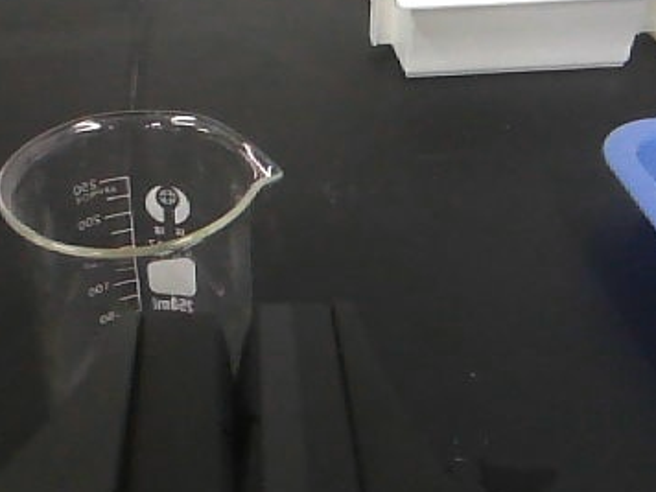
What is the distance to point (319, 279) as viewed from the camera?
0.379 meters

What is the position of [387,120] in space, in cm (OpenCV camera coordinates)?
(3.2, -6.6, 48.5)

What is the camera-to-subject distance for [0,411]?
1.034ft

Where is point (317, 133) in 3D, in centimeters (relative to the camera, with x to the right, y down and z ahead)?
(-0.5, -5.8, 47.2)

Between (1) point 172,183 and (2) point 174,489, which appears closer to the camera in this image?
(2) point 174,489

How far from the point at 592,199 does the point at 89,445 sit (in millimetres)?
379

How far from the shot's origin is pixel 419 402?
32.8 centimetres

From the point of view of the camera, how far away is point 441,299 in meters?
0.373

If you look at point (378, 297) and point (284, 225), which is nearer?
point (378, 297)

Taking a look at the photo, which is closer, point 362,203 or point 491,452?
point 491,452

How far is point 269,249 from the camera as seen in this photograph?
1.291 ft

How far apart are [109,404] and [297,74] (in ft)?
1.487

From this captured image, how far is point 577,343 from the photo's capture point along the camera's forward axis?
1.172 feet

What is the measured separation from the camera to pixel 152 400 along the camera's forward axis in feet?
0.301

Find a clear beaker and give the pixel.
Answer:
[135, 222]

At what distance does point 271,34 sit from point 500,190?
211 millimetres

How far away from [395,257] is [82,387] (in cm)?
30.4

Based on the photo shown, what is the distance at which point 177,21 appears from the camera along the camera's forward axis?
0.588 m
